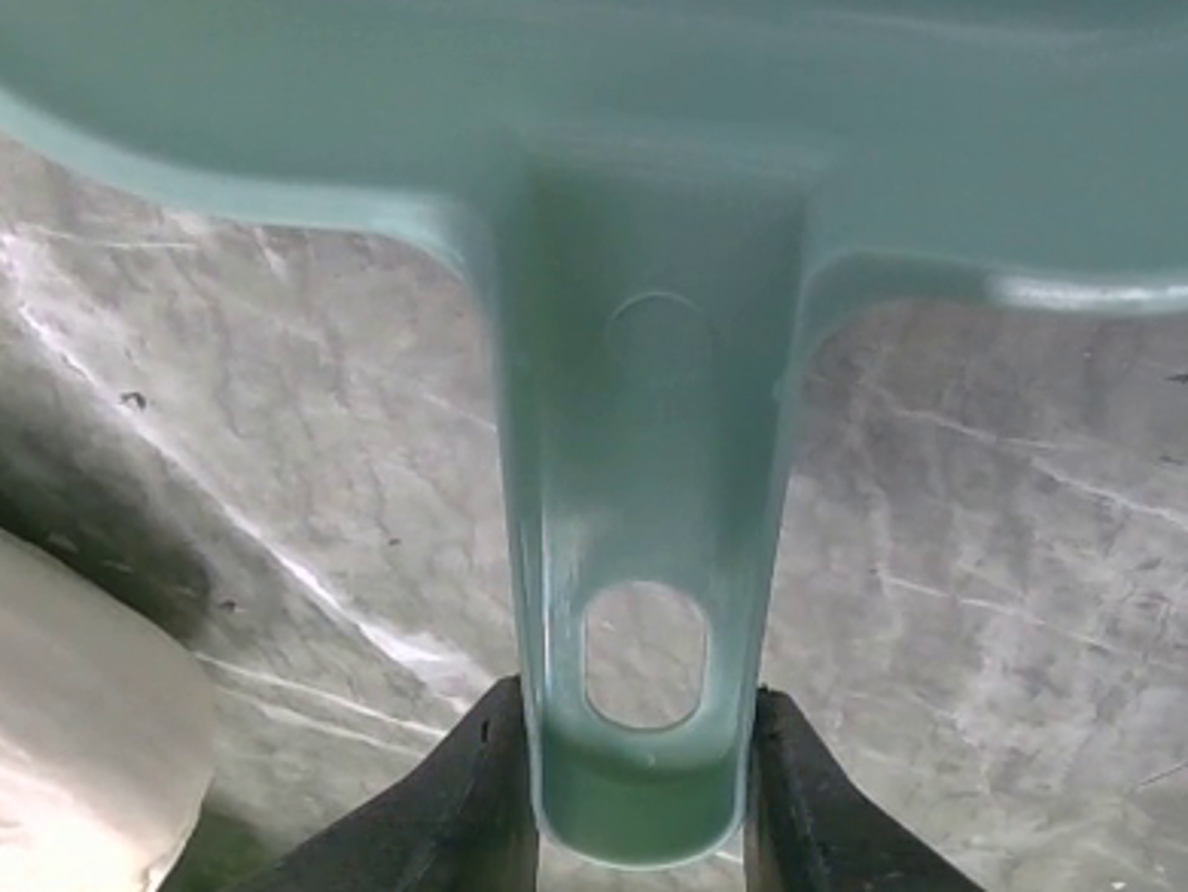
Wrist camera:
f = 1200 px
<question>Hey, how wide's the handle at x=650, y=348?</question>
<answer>About 2.7 cm across.</answer>
